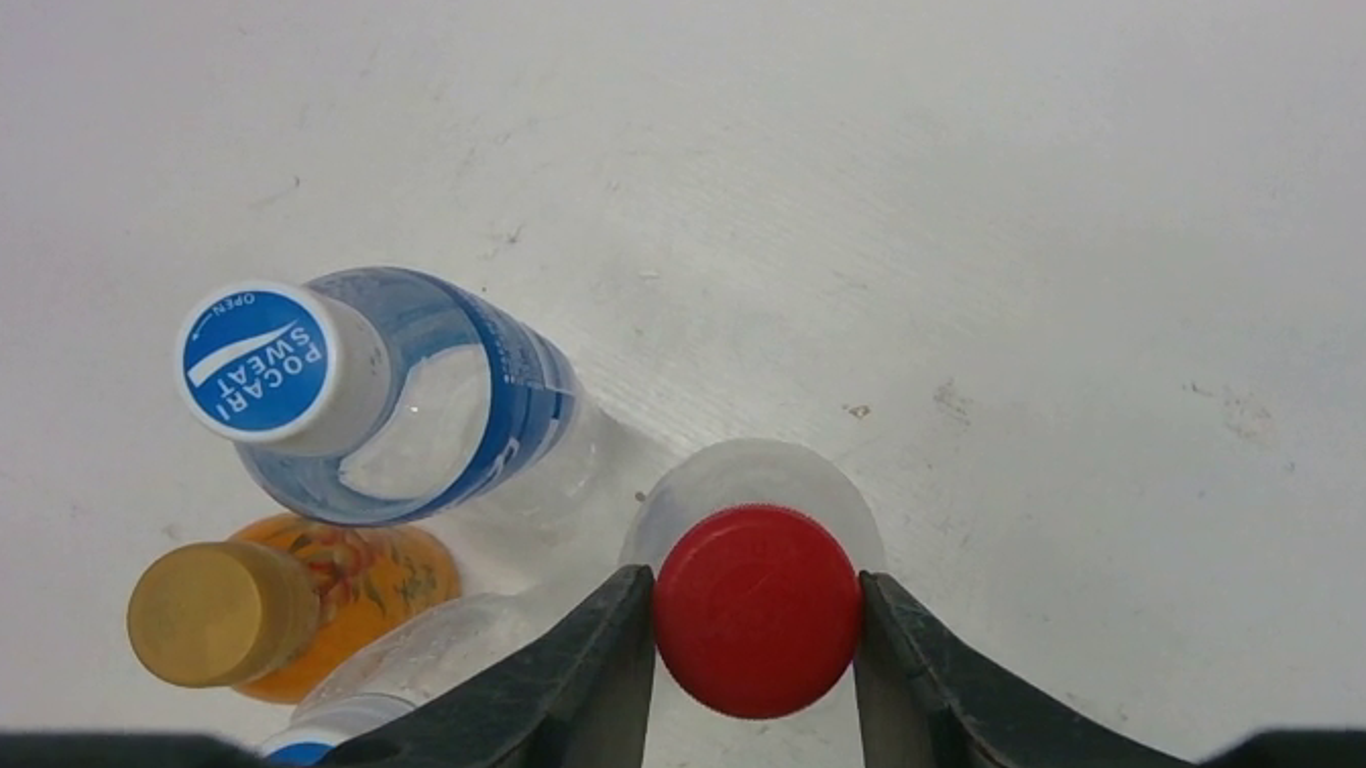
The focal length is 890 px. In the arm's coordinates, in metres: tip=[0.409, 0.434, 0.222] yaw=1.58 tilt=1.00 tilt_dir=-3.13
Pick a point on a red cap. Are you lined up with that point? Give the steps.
Red cap: pixel (760, 579)
Spot straight below the gripper: (751, 579)
Gap right in the picture ≈ 0.001 m
Gap up in the picture ≈ 0.000 m
Picture right, in the arm's axes = (cos(yaw), sin(yaw)) = (cos(1.58), sin(1.58)) = (-0.009, 1.000)
Picture up, in the arm's axes = (-sin(yaw), cos(yaw)) = (-1.000, -0.009)
Move = gap right × picture right + gap up × picture up = 0.001 × (-0.009, 1.000) + 0.000 × (-1.000, -0.009) = (0.000, 0.001) m
Goal = tip + move = (0.409, 0.434) + (0.000, 0.001) = (0.409, 0.435) m
Length of the move = √(0.000² + 0.001²) = 0.001 m
Lined up (within 0.02 m)? 0.001 < 0.02, so yes
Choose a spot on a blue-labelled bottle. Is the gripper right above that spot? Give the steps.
Blue-labelled bottle: pixel (389, 400)
Spot straight below the gripper: (751, 579)
Gap right in the picture ≈ -0.073 m
Gap up in the picture ≈ 0.036 m
Picture right, in the arm's axes = (cos(yaw), sin(yaw)) = (cos(1.58), sin(1.58)) = (-0.009, 1.000)
Picture up, in the arm's axes = (-sin(yaw), cos(yaw)) = (-1.000, -0.009)
Move = gap right × picture right + gap up × picture up = -0.073 × (-0.009, 1.000) + 0.036 × (-1.000, -0.009) = (-0.035, -0.073) m
Goal = tip + move = (0.409, 0.434) + (-0.035, -0.073) = (0.374, 0.361) m
Length of the move = √((-0.035)² + (-0.073)²) = 0.081 m
Lined up (within 0.02 m)? 0.081 ≥ 0.02, so no
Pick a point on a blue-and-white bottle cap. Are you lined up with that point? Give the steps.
Blue-and-white bottle cap: pixel (281, 351)
Spot straight below the gripper: (751, 579)
Gap right in the picture ≈ -0.082 m
Gap up in the picture ≈ 0.039 m
Picture right, in the arm's axes = (cos(yaw), sin(yaw)) = (cos(1.58), sin(1.58)) = (-0.009, 1.000)
Picture up, in the arm's axes = (-sin(yaw), cos(yaw)) = (-1.000, -0.009)
Move = gap right × picture right + gap up × picture up = -0.082 × (-0.009, 1.000) + 0.039 × (-1.000, -0.009) = (-0.038, -0.082) m
Goal = tip + move = (0.409, 0.434) + (-0.038, -0.082) = (0.371, 0.352) m
Length of the move = √((-0.038)² + (-0.082)²) = 0.090 m
Lined up (within 0.02 m)? 0.090 ≥ 0.02, so no
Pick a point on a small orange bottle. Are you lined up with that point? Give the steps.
Small orange bottle: pixel (257, 606)
Spot straight below the gripper: (751, 579)
Gap right in the picture ≈ -0.136 m
Gap up in the picture ≈ -0.007 m
Picture right, in the arm's axes = (cos(yaw), sin(yaw)) = (cos(1.58), sin(1.58)) = (-0.009, 1.000)
Picture up, in the arm's axes = (-sin(yaw), cos(yaw)) = (-1.000, -0.009)
Move = gap right × picture right + gap up × picture up = -0.136 × (-0.009, 1.000) + (-0.007) × (-1.000, -0.009) = (0.008, -0.136) m
Goal = tip + move = (0.409, 0.434) + (0.008, -0.136) = (0.417, 0.298) m
Length of the move = √(0.008² + (-0.136)²) = 0.136 m
Lined up (within 0.02 m)? 0.136 ≥ 0.02, so no
